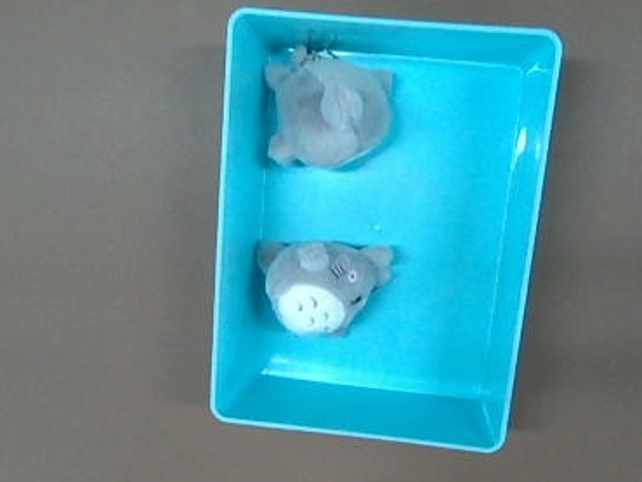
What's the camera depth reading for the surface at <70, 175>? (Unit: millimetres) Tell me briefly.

The depth of the surface at <70, 175> is 653 millimeters.

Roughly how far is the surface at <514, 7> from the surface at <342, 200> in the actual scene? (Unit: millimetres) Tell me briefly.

The distance from the surface at <514, 7> to the surface at <342, 200> is 218 millimeters.

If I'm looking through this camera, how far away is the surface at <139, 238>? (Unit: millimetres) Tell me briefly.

The depth of the surface at <139, 238> is 650 millimeters.

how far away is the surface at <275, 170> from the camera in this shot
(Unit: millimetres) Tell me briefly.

The estimated depth of the surface at <275, 170> from the camera is 626 millimeters.

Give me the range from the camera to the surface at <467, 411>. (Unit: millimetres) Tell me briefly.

Looking through the camera, the surface at <467, 411> is about 589 millimeters away.

